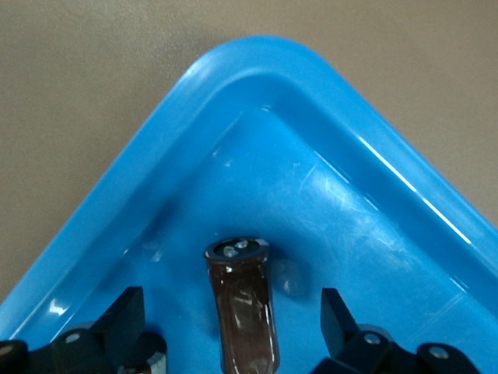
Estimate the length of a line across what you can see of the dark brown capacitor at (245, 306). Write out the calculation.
Real size: about 2.4 cm
Endpoints: (217, 309), (271, 304)
Size in pixels = sqrt((271 - 217)^2 + (309 - 304)^2) = 54 px
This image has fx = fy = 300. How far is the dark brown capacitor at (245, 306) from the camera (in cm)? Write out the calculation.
Depth = focal length * real size / size in pixels = 300 * 2.4 / 54 = 13.3 cm
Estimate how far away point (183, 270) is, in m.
0.153
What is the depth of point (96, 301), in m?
0.155
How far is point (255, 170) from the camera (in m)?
0.144
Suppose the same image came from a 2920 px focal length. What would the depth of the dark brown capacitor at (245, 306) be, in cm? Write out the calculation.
Depth = focal length * real size / size in pixels = 2920 * 2.4 / 54 = 129.8 cm
